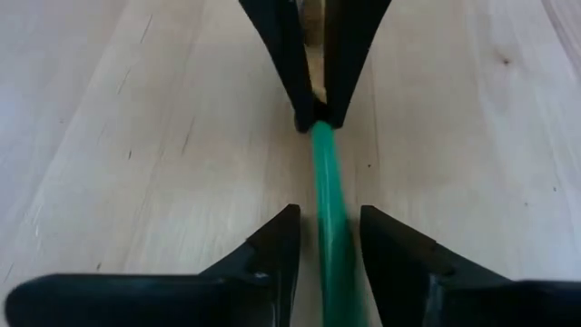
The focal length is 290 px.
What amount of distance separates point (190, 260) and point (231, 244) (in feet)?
0.049

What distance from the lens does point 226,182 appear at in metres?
0.115

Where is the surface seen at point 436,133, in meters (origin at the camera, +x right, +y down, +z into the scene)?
(0.059, -0.014, 0.121)

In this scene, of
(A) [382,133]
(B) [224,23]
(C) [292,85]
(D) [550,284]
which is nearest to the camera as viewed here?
(D) [550,284]

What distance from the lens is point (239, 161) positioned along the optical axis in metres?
0.119

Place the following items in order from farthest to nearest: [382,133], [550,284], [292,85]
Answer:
[382,133]
[292,85]
[550,284]

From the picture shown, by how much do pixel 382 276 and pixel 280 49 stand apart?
0.237 ft

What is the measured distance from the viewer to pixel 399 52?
141 mm

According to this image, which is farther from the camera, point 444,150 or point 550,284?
point 444,150

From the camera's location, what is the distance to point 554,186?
4.33 inches

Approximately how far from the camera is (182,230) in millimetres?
108

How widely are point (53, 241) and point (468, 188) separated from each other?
0.514 feet

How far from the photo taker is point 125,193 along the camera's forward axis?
114mm

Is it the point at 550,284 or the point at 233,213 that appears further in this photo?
the point at 233,213

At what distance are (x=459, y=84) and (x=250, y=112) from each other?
0.312ft

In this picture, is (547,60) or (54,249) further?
(547,60)

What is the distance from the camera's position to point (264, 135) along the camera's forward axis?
0.406 ft

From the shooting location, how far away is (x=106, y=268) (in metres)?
0.102

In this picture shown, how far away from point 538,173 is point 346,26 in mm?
94

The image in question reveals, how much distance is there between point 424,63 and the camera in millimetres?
138

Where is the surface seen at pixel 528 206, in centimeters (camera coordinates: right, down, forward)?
(8.7, 1.5, 10.7)

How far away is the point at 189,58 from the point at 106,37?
50 mm

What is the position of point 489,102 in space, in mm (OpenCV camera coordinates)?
(86, -28, 127)
